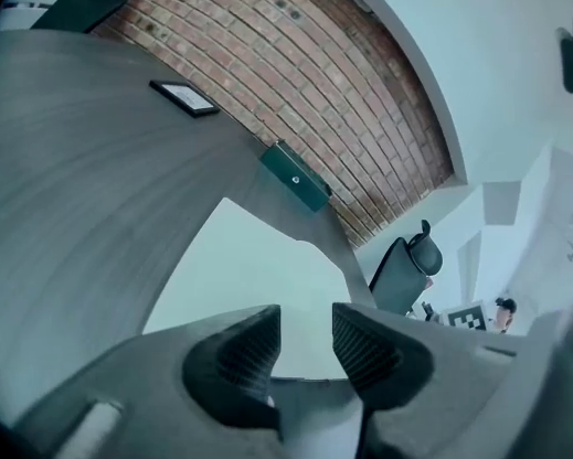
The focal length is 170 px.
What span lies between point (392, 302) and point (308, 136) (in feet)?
2.711

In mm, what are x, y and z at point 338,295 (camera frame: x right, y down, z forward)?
(93, 122, 285)

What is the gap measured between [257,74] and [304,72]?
0.555ft

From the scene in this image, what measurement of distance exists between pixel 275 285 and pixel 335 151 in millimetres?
637

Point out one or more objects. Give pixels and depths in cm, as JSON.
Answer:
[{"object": "page", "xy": [246, 276], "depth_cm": 19.3}]

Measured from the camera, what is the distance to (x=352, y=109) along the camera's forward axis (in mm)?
542

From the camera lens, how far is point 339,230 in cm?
64.0

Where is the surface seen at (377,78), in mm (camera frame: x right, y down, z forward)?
(336, -599, 456)

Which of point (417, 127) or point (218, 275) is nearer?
point (218, 275)

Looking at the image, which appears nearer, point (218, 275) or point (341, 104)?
point (218, 275)

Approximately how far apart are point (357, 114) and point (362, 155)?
0.589 ft

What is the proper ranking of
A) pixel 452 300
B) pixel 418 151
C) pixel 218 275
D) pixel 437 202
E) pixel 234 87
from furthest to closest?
pixel 452 300, pixel 437 202, pixel 418 151, pixel 234 87, pixel 218 275

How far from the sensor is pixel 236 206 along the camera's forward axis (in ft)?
0.863

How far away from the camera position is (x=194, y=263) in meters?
0.159

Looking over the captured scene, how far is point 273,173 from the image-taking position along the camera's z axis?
1.603 feet

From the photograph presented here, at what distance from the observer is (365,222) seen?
88.0 centimetres

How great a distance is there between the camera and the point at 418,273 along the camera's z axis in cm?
67.1

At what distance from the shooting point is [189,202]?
0.656ft
